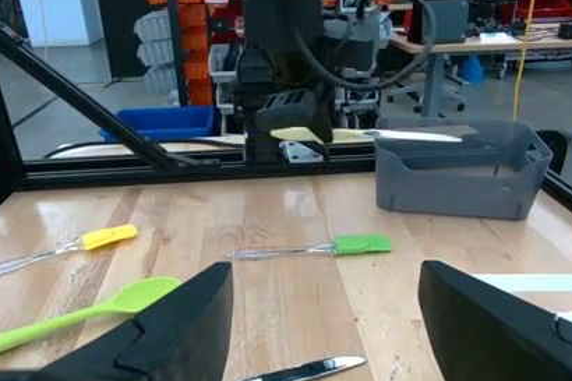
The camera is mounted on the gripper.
1. Suppose the picture is rotated 180 degrees. Which side of the gripper would the green spoon at (137, 296) then be on, right or left?
right
2. Scanning the camera image from right to left, does the green spoon at (137, 296) show up earlier than the gripper?
no
